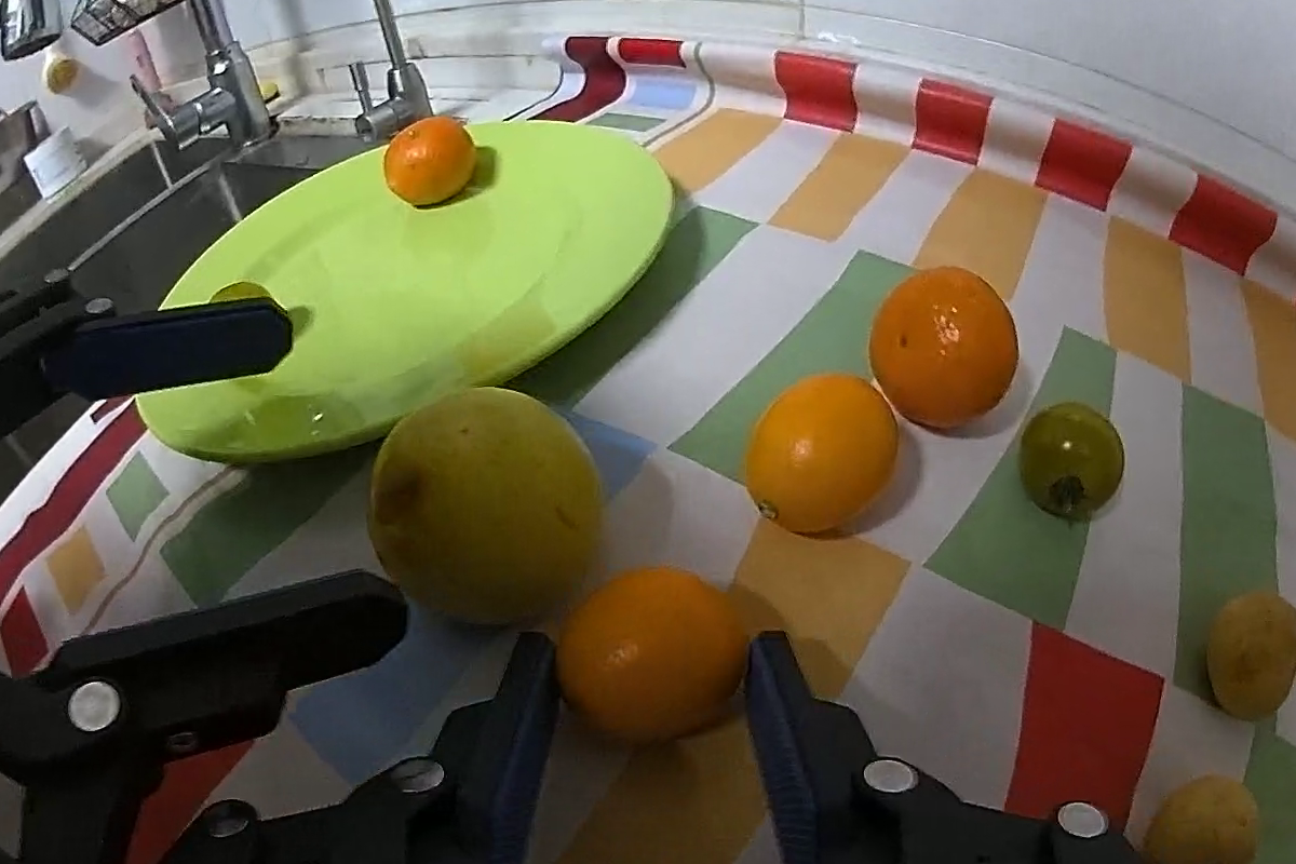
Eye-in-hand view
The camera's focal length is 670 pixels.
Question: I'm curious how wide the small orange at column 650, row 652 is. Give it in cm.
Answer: 3.3 cm.

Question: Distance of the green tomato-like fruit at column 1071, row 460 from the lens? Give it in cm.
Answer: 13.2 cm.

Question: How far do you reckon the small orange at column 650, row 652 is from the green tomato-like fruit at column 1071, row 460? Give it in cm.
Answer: 10.6 cm.

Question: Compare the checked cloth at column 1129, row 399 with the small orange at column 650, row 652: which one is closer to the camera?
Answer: The small orange.

